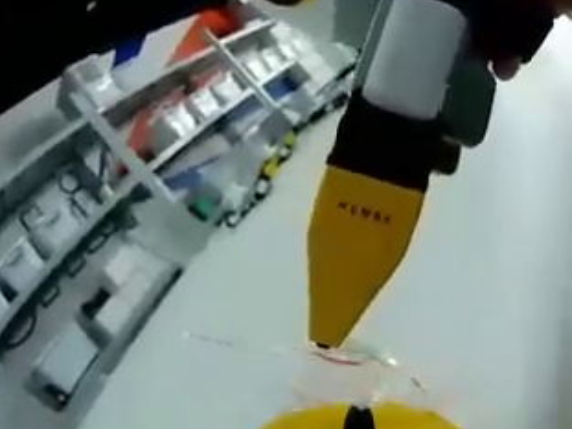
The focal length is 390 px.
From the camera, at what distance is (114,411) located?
0.669 meters

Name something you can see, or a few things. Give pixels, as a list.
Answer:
- clear resealable bag [348, 365]

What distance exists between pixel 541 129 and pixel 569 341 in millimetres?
229

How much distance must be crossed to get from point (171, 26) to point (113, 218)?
2351 mm

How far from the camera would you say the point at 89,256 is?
2.436 metres

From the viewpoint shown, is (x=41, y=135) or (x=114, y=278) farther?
(x=41, y=135)

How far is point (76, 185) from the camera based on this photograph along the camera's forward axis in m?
2.624

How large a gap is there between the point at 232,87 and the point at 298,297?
3.095m

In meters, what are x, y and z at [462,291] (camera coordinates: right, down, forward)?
(0.109, 0.048, 0.220)

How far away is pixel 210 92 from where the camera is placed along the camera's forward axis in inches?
120.99

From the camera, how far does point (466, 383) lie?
164 mm

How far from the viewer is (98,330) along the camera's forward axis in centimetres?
215.9

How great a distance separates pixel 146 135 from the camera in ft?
9.471

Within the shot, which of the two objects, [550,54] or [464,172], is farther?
[550,54]

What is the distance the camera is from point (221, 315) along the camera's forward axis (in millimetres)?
580

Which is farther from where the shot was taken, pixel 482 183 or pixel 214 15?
pixel 214 15

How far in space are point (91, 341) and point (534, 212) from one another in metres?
2.366

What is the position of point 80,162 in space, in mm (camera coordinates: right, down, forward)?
(-1572, -395, 2627)
